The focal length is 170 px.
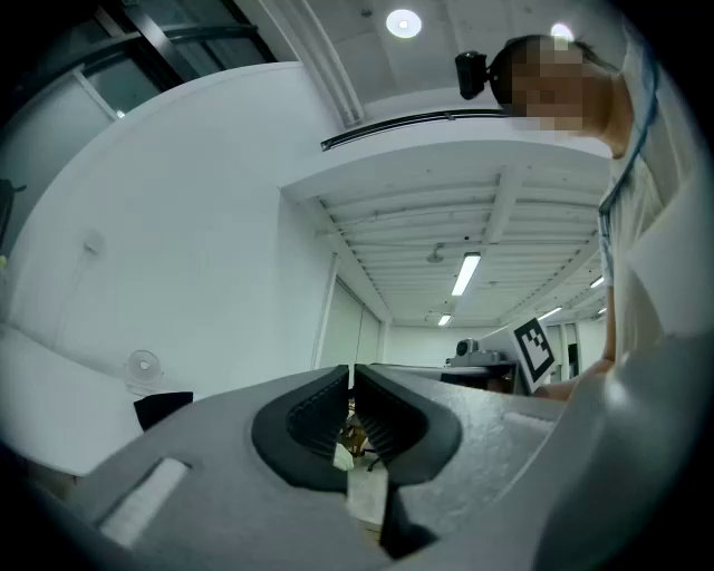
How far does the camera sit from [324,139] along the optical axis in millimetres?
2071

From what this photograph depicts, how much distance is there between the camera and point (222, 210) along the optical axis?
2.922ft

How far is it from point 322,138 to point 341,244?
1.669m

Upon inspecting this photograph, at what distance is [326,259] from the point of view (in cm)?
214.2

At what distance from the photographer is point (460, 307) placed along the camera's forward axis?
12.432ft

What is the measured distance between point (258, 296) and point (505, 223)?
2441mm

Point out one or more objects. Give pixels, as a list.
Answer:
- bag (163, 409)

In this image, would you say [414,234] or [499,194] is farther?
[414,234]

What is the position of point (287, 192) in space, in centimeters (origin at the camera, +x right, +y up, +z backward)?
(-63.2, 86.5, -142.5)

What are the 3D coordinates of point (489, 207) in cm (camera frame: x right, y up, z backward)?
(149.3, 83.6, -147.8)

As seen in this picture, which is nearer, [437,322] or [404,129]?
[404,129]

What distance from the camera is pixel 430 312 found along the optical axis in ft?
14.578

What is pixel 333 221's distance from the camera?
6.815 feet

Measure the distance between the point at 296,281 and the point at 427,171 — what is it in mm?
1619

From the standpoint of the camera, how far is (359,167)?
1171 mm

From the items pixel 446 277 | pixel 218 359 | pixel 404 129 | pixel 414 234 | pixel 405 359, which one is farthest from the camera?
pixel 405 359

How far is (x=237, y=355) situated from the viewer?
0.954 metres

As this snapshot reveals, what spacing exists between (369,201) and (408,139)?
0.788 meters
